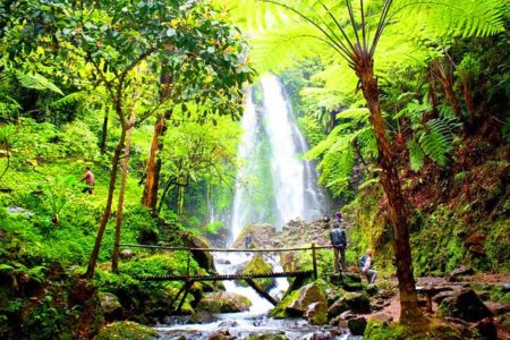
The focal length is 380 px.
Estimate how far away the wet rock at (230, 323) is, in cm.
668.2
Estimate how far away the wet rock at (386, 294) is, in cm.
686.5
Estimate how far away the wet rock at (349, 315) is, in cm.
598.8
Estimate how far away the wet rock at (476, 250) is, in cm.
633.2
